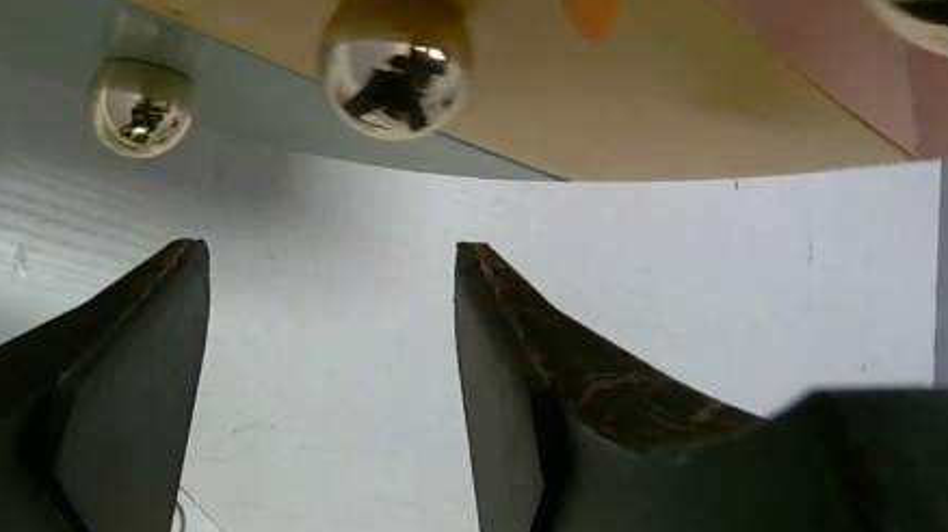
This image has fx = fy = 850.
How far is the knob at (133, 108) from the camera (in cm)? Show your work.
Real size ≈ 2.1 cm
Edges: (91, 108), (191, 108)
Apparent size = 191 - 91 = 100 px
Depth = focal length · real size / apparent size = 850 · 2.1 / 100 = 17.9 cm
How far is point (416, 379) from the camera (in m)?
0.314
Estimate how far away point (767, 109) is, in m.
0.141
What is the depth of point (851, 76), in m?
0.122
